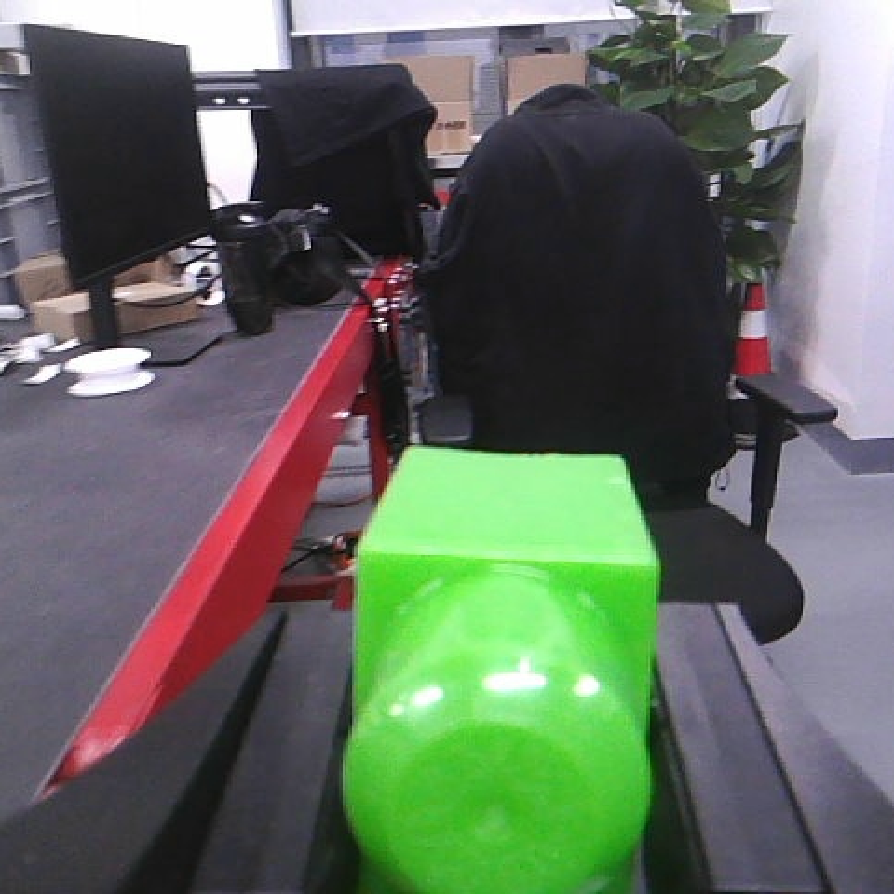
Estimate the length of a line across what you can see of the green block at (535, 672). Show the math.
Physical span ≈ 3.0 cm
Opposite edges: (352, 667), (653, 676)
Span in pixels = sqrt((653 - 352)^2 + (676 - 667)^2) = 301 px
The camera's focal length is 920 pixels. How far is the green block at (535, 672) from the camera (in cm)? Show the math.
Depth = focal length * physical span / span in pixels = 920 * 3.0 / 301 = 9.2 cm
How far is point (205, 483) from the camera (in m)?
0.943
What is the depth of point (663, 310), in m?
1.680
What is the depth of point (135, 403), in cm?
120.8
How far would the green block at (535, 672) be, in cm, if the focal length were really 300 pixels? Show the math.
Depth = focal length * physical span / span in pixels = 300 * 3.0 / 301 = 3.0 cm
